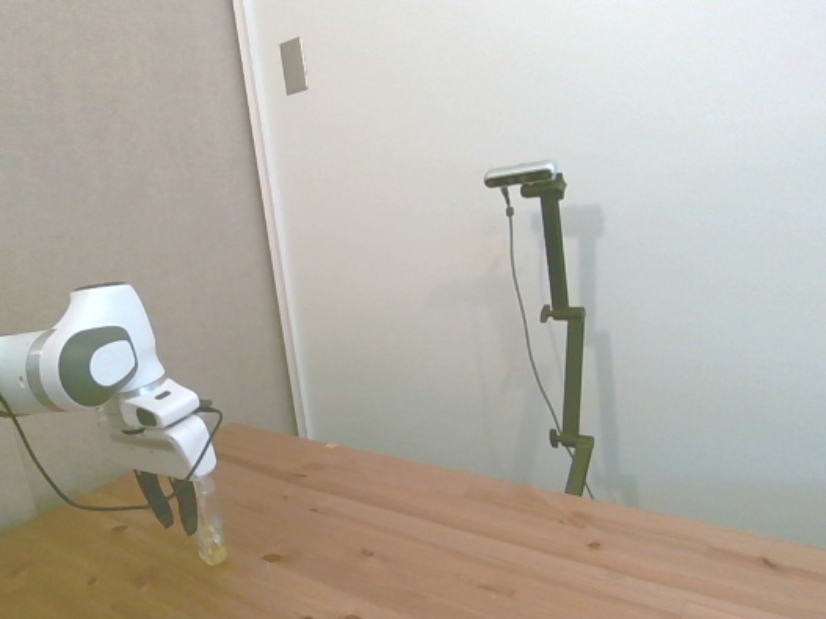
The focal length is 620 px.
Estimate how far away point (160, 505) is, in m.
0.865
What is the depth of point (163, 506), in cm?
86.9
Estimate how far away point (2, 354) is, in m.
0.688
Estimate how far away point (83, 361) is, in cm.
65.7
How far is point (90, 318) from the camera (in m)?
0.698
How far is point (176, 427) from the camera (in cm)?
74.5
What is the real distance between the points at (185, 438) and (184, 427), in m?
0.014
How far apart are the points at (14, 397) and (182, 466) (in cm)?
20.5
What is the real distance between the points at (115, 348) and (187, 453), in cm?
15.1
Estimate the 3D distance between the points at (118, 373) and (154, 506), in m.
0.248
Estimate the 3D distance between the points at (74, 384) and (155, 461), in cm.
18.3
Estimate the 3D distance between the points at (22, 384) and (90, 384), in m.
0.076
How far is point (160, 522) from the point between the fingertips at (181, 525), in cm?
3.2
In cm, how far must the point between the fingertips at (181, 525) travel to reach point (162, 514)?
3.4
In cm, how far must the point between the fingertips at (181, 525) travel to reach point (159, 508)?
4.0
